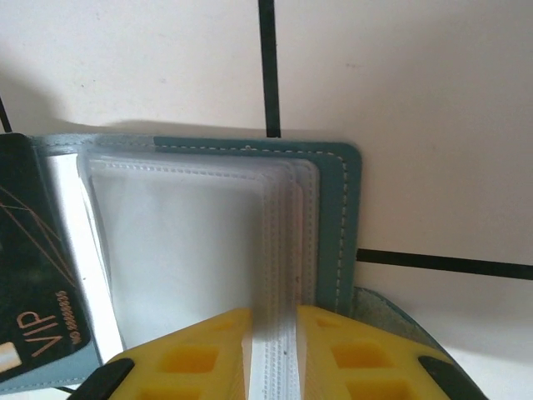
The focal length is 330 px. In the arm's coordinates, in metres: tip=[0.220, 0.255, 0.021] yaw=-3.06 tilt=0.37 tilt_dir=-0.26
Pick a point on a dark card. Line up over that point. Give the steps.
Dark card: pixel (25, 275)
Going straight down, the gripper lands at: (273, 325)
Gap right in the image ≈ -0.083 m
Gap up in the image ≈ 0.007 m
Image right, in the arm's axes = (cos(yaw), sin(yaw)) = (cos(-3.06), sin(-3.06)) = (-0.997, -0.082)
Image up, in the arm's axes = (-sin(yaw), cos(yaw)) = (0.082, -0.997)
Move = gap right × image right + gap up × image up = -0.083 × (-0.997, -0.082) + 0.007 × (0.082, -0.997) = (0.083, 0.000) m
New position = tip + move = (0.220, 0.255) + (0.083, 0.000) = (0.303, 0.255) m
Distance to move = √(0.083² + 0.000²) = 0.083 m
Lined up before moving (within 0.02 m)? 0.083 ≥ 0.02, so no
